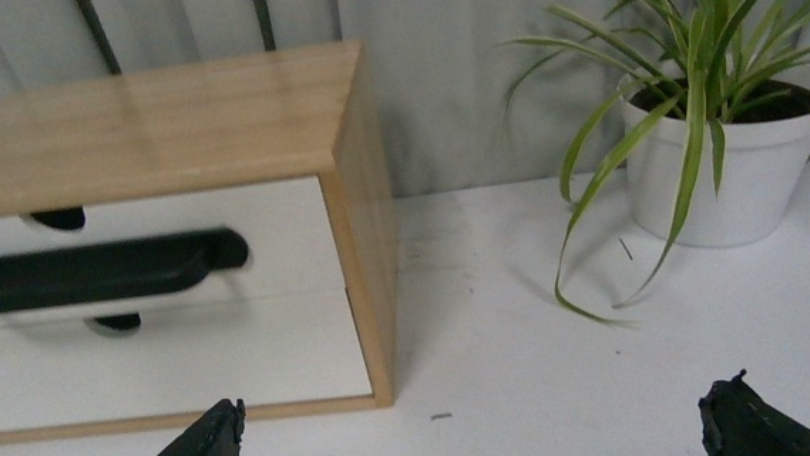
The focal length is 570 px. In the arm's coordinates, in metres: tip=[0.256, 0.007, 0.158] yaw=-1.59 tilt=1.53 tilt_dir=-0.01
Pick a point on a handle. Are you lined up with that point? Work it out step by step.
Handle: pixel (90, 272)
Spot straight below the gripper: below the image
Gap right in the image ≈ -0.200 m
Gap up in the image ≈ 0.203 m
Image right, in the arm's axes = (cos(yaw), sin(yaw)) = (cos(-1.59), sin(-1.59)) = (-0.019, -1.000)
Image up, in the arm's axes = (-sin(yaw), cos(yaw)) = (1.000, -0.019)
Move = gap right × image right + gap up × image up = -0.200 × (-0.019, -1.000) + 0.203 × (1.000, -0.019) = (0.207, 0.196) m
New position = tip + move = (0.256, 0.007) + (0.207, 0.196) = (0.463, 0.203) m
Distance to move = √(0.207² + 0.196²) = 0.285 m
Lined up (within 0.02 m)? 0.285 ≥ 0.02, so no
